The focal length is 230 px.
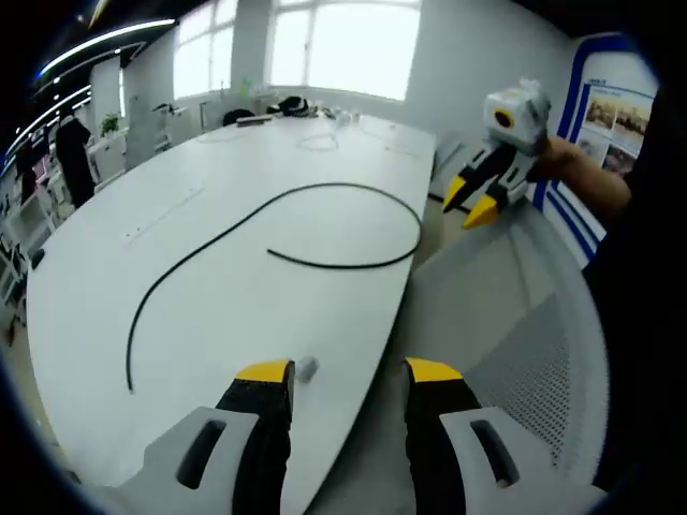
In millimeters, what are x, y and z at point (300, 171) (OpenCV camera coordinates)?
(-144, -273, 646)

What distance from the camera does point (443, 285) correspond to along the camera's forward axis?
12.15 inches

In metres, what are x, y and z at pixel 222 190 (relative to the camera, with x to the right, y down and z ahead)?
(-0.332, -0.186, 0.520)

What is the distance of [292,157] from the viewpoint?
72.4 centimetres

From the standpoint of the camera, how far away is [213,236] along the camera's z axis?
39.6cm

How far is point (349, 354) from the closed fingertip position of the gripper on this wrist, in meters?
0.18

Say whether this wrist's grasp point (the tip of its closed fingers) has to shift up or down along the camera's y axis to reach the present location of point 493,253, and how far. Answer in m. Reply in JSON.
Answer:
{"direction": "up", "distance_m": 0.067}

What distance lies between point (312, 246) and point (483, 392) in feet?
1.17

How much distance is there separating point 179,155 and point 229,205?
608 millimetres

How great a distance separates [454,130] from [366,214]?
195.1 centimetres

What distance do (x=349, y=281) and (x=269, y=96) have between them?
2.60m

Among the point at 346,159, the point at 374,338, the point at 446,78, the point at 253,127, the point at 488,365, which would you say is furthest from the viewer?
the point at 446,78

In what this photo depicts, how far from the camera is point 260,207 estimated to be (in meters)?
0.48

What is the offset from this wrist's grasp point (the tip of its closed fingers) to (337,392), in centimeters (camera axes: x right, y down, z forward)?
(-1.5, 10.3, 12.9)

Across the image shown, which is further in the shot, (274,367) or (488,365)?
(488,365)

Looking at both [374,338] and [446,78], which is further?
[446,78]

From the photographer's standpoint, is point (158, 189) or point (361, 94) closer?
point (158, 189)

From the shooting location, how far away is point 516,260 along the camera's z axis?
8.11 inches

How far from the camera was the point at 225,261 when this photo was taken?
0.36 m

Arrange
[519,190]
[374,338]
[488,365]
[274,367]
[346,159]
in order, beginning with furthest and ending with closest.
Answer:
1. [346,159]
2. [374,338]
3. [519,190]
4. [488,365]
5. [274,367]

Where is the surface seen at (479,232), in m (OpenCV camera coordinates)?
(0.192, -0.041, 0.289)

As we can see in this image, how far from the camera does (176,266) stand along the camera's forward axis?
1.073ft

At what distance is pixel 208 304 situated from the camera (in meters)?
0.29

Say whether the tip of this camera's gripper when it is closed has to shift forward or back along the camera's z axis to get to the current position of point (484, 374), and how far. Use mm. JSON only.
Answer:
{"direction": "forward", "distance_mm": 54}

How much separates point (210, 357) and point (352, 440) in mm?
209

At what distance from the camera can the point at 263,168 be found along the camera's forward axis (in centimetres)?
63.2

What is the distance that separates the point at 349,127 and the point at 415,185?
78.8cm
